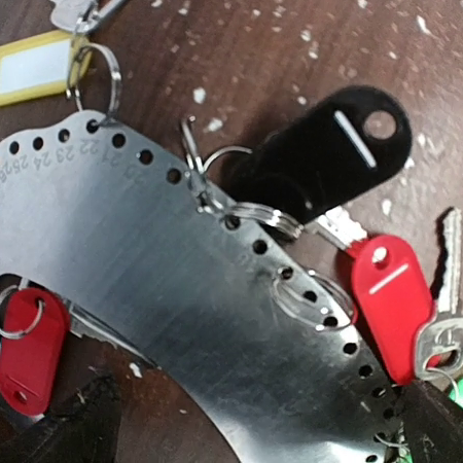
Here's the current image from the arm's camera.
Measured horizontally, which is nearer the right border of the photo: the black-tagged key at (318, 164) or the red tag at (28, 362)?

the black-tagged key

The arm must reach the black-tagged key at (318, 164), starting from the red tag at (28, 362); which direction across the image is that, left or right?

right

